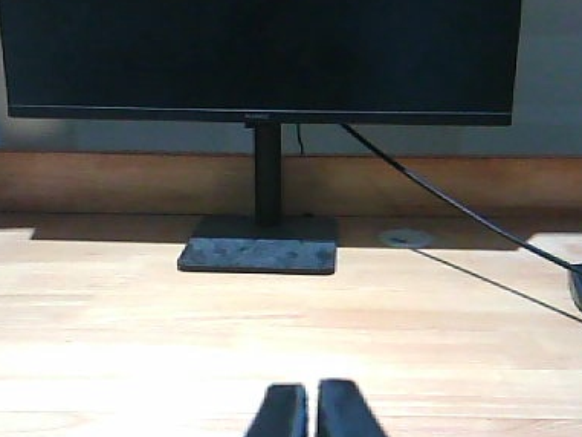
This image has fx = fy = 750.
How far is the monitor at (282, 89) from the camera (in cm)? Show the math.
Actual span: about 55.1 cm
Edges: (6, 89), (514, 89)
Apparent span = 514 - 6 = 508 px
Depth = focal length * actual span / apparent span = 750 * 55.1 / 508 = 81.3 cm
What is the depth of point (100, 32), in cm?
80.7
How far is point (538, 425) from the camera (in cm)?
55.6
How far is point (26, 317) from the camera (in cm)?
70.5
